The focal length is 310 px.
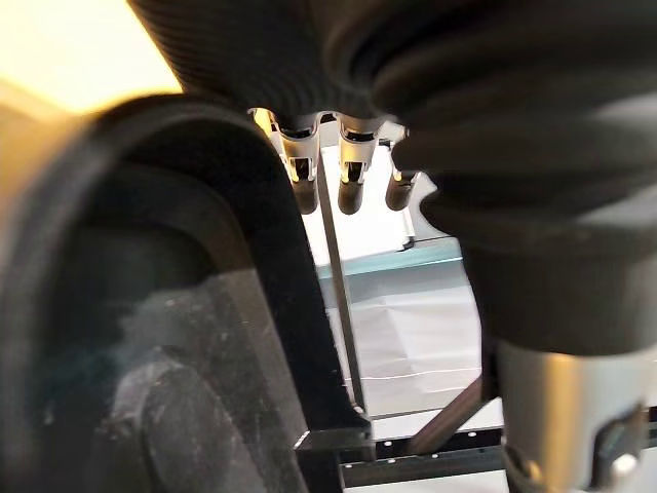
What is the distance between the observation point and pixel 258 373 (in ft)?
0.42

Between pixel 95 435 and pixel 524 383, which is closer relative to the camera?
pixel 524 383

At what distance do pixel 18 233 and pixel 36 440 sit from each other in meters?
0.07

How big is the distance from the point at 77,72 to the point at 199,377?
10.8cm

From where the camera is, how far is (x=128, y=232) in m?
0.08

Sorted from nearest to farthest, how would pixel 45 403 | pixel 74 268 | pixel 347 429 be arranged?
pixel 74 268 → pixel 45 403 → pixel 347 429

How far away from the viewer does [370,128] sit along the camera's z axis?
0.12 m

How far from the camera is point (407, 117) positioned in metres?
0.06

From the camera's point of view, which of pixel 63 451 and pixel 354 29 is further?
pixel 63 451

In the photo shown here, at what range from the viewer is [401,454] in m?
0.45

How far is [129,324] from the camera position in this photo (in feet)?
0.26

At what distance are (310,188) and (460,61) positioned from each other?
123 mm

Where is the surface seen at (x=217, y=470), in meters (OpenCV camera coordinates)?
(-0.039, 0.069, 0.102)

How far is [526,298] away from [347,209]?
143mm

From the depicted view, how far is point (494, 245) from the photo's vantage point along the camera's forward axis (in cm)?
5.3

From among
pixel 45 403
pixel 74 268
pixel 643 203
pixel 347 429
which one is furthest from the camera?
pixel 347 429

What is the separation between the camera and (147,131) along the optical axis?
71 millimetres

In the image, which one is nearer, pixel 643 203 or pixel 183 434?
pixel 643 203

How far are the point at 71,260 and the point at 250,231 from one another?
0.07 m

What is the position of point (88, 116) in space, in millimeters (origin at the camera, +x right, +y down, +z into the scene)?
(-50, -28, 62)

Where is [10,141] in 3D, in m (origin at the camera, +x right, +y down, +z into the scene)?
(-0.064, -0.023, 0.060)

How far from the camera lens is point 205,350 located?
0.10 metres

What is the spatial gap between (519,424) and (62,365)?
13.4 centimetres
